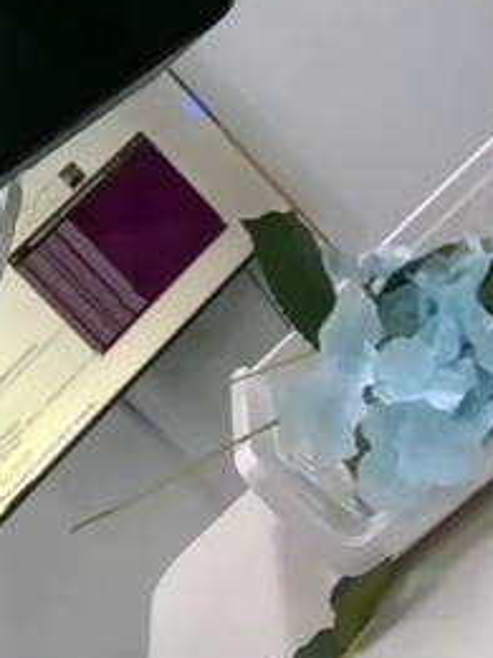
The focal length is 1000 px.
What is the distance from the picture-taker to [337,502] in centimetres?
66.7

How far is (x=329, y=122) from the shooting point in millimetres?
2346

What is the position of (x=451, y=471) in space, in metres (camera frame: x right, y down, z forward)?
(0.115, 0.082, 0.576)

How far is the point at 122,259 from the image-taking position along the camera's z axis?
2.16 metres

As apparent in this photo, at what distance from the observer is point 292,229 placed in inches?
22.72

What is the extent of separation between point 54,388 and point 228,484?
65.8cm

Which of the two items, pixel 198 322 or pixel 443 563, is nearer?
pixel 443 563

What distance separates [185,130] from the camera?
7.442ft

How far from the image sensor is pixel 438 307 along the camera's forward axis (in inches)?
23.08

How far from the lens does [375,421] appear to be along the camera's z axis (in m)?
0.56

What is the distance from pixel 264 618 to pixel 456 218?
345 millimetres

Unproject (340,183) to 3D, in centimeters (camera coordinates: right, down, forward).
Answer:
(20.3, -31.8, 237.7)

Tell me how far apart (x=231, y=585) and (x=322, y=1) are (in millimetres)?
1722

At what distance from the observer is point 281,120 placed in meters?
2.34

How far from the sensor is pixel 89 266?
2120mm

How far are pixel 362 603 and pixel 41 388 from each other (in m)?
1.51

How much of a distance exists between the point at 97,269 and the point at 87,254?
38mm

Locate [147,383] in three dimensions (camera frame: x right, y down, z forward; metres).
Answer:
(-0.242, 0.134, 2.446)

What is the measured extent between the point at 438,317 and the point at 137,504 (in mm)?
2014
